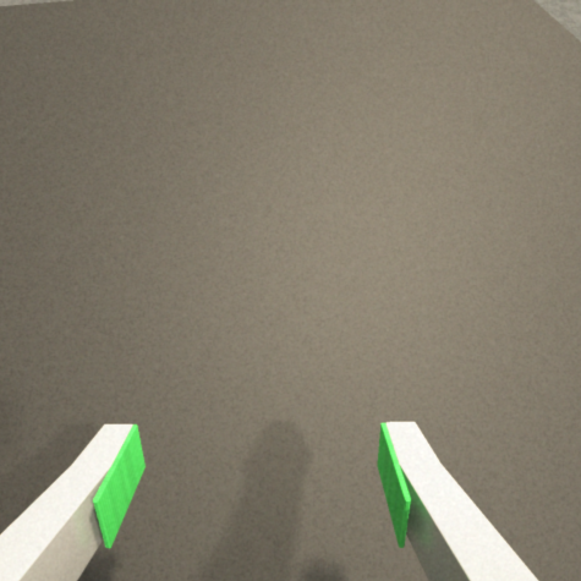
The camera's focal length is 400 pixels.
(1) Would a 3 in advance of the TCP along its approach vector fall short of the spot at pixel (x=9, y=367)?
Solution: no
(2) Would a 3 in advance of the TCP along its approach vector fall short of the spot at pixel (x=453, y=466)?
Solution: no
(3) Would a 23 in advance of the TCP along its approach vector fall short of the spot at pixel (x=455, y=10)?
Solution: no
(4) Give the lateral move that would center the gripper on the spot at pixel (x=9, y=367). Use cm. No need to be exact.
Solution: left: 11 cm
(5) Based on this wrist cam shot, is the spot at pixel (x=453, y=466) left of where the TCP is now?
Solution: no
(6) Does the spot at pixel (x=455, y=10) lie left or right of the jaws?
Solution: right
